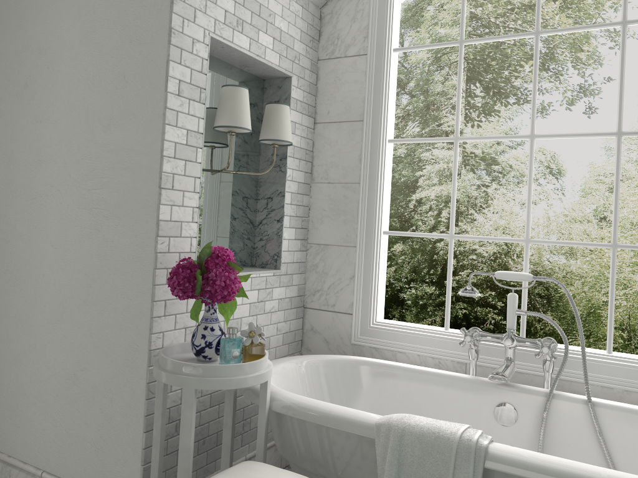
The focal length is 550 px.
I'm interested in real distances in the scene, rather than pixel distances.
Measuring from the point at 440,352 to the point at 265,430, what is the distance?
3.88 ft

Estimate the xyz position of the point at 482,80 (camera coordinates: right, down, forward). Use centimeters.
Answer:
(235, -195, 794)

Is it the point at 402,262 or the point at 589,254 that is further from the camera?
the point at 402,262

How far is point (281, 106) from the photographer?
288 cm

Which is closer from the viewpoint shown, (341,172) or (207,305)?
(207,305)

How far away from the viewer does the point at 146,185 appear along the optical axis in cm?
232

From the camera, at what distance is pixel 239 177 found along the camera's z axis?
119 inches

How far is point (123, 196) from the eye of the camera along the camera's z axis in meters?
2.39

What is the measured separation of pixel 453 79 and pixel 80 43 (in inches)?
255

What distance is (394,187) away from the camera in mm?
8526

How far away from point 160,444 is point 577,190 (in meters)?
6.61

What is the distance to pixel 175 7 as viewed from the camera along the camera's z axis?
90.9 inches

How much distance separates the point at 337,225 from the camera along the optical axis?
3230 mm

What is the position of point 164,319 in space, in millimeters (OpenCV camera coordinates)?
(-651, 437, 2322)

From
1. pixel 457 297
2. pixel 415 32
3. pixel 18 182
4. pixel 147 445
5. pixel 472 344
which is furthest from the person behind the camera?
pixel 415 32

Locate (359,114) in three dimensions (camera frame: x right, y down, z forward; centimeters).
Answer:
(24, -59, 319)

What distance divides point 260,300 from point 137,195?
910 millimetres

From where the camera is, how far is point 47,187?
8.70 ft

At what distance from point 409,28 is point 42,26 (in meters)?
6.72

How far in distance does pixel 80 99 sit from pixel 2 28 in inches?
31.3

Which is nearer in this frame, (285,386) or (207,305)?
(207,305)

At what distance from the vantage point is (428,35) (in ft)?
27.5

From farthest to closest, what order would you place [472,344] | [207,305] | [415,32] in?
[415,32], [472,344], [207,305]
